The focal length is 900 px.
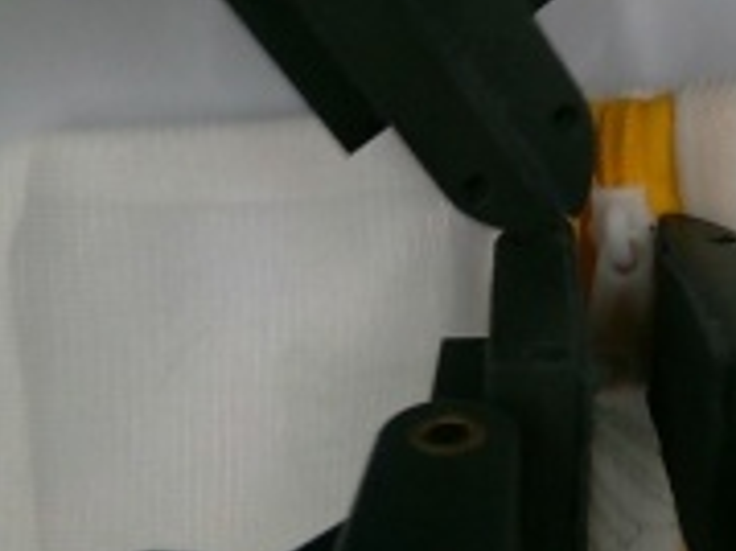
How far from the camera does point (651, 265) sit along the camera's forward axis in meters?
0.09

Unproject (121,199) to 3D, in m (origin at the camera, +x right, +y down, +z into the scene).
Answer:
(-0.031, -0.010, 0.123)

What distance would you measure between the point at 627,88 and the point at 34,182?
7.8 cm

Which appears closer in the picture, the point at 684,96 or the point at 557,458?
the point at 557,458

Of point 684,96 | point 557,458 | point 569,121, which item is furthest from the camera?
point 684,96

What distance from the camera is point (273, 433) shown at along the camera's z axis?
0.12m

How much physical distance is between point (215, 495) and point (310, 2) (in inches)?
2.70

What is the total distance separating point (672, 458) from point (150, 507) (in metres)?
0.07

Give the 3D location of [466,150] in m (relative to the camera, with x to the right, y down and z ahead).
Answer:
(0.010, -0.012, 0.087)

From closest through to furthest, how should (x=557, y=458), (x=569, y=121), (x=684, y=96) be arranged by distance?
(x=557, y=458) < (x=569, y=121) < (x=684, y=96)

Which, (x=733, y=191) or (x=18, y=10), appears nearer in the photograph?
(x=733, y=191)

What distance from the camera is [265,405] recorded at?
0.12 meters

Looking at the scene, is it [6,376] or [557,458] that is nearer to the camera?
[557,458]

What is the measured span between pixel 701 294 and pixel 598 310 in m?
0.02

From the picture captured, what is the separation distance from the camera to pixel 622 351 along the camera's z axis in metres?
0.09

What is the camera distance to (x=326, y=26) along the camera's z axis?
3.10 inches

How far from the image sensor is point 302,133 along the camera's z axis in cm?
11.8

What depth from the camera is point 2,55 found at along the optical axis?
0.416 feet

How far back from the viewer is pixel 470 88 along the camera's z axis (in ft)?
0.28

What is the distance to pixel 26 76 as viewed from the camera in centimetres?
12.6

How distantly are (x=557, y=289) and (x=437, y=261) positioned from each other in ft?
0.13

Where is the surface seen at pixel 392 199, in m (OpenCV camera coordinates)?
(0.004, -0.010, 0.116)
